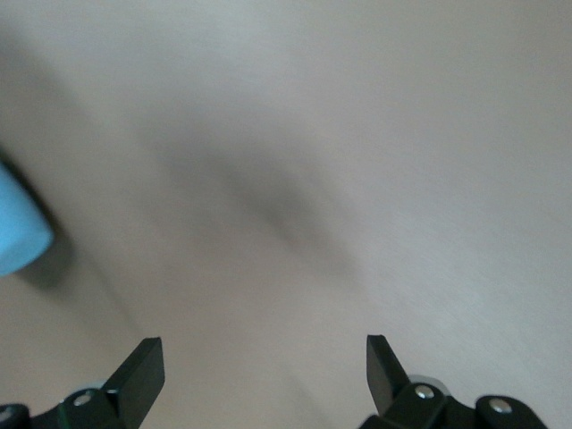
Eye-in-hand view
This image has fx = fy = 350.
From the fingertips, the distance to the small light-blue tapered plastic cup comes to 0.22 m.
